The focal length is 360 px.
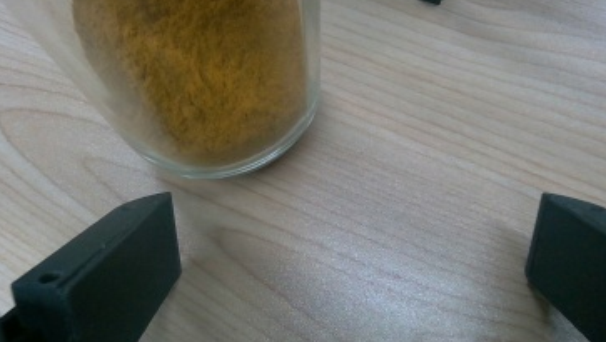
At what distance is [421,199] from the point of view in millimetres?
66

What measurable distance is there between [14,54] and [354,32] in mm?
84

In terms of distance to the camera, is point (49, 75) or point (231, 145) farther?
point (49, 75)

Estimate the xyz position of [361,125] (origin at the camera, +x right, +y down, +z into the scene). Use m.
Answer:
(0.012, -0.009, 0.076)

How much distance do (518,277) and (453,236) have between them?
12 mm

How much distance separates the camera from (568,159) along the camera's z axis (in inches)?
2.73

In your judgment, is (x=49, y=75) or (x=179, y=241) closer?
(x=179, y=241)

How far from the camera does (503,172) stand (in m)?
0.068

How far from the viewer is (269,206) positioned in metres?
0.067

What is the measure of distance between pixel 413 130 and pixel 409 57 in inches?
0.86

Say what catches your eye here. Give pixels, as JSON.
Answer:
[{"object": "glass", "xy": [209, 74]}]

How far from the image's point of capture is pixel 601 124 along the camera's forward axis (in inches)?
2.89

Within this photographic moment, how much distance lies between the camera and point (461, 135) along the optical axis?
2.89 inches

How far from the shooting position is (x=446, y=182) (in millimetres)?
68

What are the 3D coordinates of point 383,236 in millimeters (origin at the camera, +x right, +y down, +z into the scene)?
(14, 11, 63)

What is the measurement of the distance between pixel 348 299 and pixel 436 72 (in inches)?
2.20

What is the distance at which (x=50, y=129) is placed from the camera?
0.079 metres

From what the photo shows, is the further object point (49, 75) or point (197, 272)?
point (49, 75)
